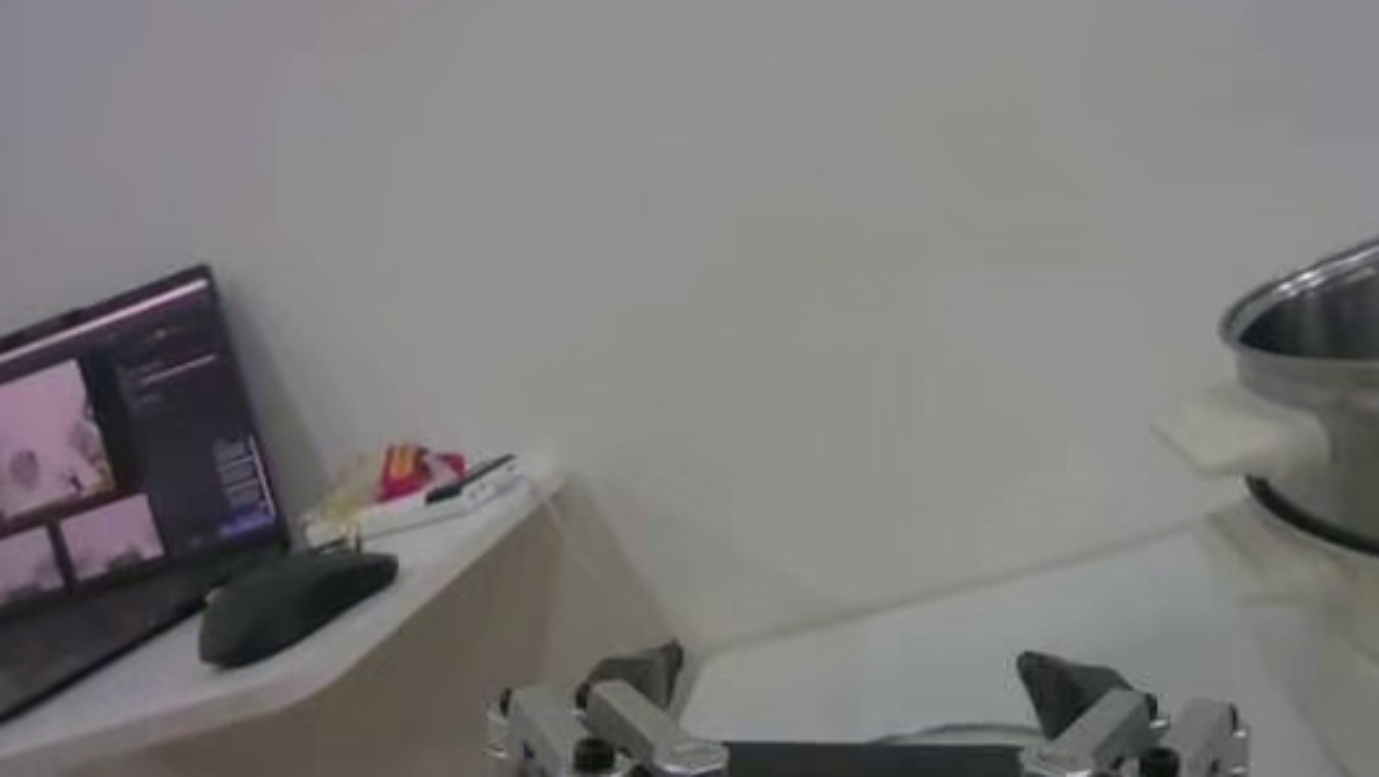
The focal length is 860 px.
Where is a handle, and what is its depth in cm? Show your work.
Position in the image: (1236, 434)
Endpoints: (1153, 427), (1325, 434)
Apparent span = √((1325 − 1153)² + (434 − 427)²) = 172 px
Real span ≈ 7.2 cm
Distance = focal length × real span ÷ apparent span = 860 × 7.2 ÷ 172 = 36.0 cm
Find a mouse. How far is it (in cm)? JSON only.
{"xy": [285, 595], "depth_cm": 46.2}
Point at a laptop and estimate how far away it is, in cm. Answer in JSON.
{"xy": [129, 499], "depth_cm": 74.7}
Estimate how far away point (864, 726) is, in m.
0.584
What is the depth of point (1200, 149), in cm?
61.0
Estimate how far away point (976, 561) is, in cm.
71.1
